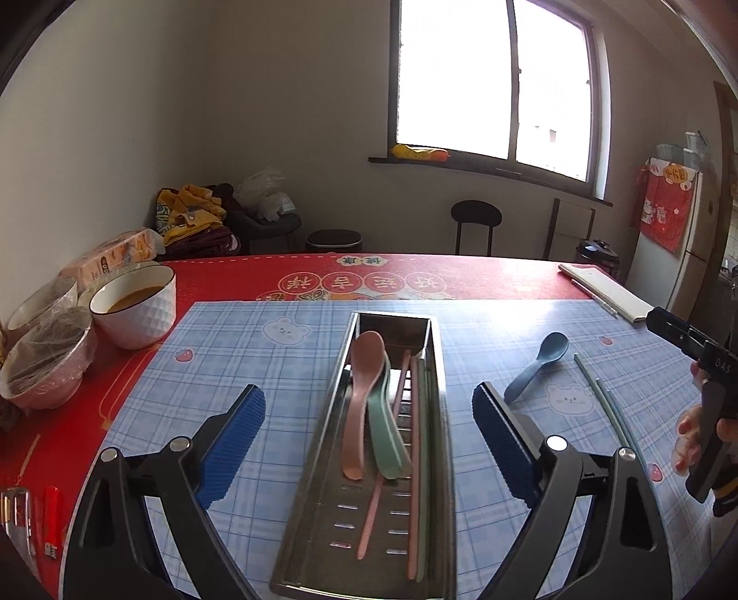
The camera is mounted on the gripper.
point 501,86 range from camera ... 104.6 cm
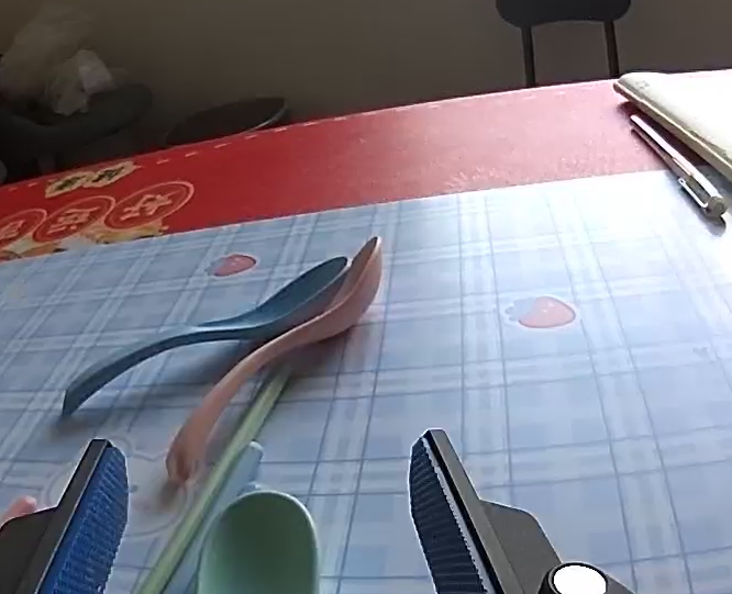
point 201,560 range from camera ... 18.2 cm
